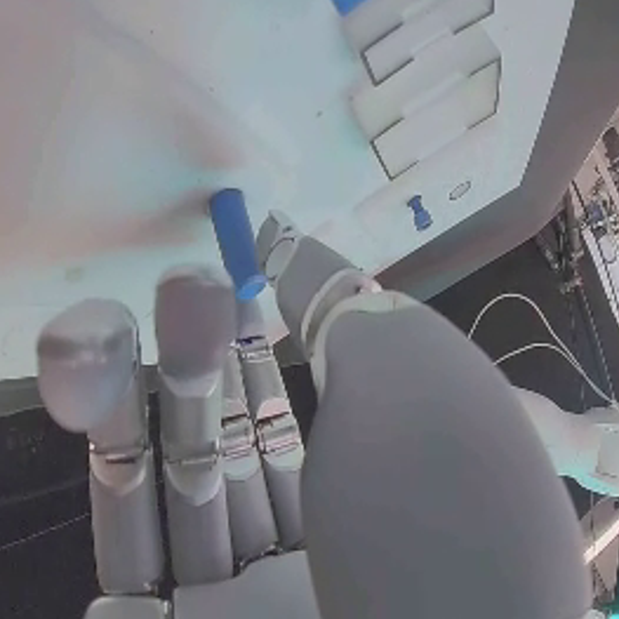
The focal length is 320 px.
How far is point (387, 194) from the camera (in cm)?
20.9
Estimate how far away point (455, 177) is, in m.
0.224
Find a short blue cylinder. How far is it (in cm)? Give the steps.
Position in the image: (229, 208)
Edge pixels: (223, 192), (251, 296)
Size in the image = √((251 - 223)² + (296 - 192)²) = 108 px
Physical size ≈ 4.5 cm
Depth = focal length × physical size / size in the image = 320 × 4.5 / 108 = 13.3 cm
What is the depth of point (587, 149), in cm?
28.5
